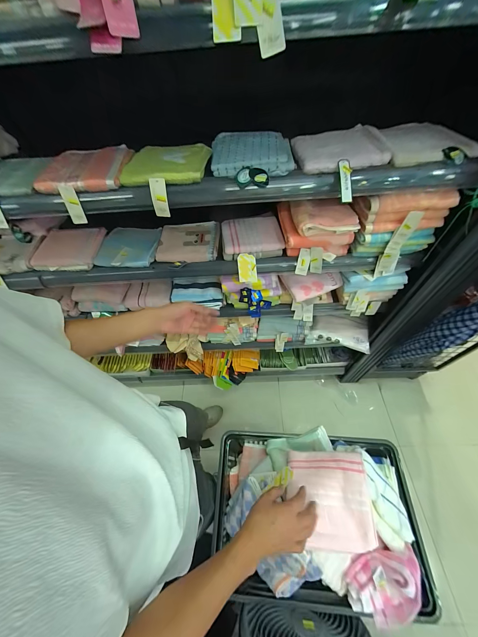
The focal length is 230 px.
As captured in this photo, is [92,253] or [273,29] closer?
[273,29]

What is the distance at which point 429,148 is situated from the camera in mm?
495

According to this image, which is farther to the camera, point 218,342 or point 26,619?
point 218,342

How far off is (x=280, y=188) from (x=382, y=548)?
82.4 cm

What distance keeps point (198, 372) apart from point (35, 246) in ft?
2.984

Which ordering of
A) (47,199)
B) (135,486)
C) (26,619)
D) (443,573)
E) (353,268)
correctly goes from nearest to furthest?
(26,619) < (135,486) < (47,199) < (353,268) < (443,573)

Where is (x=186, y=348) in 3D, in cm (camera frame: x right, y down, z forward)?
(-26.3, 15.1, 116.0)

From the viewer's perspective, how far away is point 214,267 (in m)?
0.727

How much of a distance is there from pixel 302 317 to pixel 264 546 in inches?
27.92

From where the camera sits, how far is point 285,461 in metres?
0.590

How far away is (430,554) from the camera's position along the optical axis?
106.4 centimetres

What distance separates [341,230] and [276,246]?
17.8 cm

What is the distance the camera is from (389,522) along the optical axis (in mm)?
503

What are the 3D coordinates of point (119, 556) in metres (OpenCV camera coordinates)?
(-0.120, 0.238, 0.230)

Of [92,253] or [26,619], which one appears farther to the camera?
[92,253]

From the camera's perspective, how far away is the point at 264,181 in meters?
0.480

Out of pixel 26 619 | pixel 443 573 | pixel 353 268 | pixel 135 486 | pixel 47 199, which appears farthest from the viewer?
pixel 443 573

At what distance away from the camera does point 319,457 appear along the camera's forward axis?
558mm

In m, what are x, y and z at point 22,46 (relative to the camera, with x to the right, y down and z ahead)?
(-0.296, -0.373, 0.315)

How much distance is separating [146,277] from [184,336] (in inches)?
18.12

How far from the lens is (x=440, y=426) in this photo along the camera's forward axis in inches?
52.39

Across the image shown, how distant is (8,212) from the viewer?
1.774 ft

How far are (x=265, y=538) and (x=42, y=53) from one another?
2.641ft
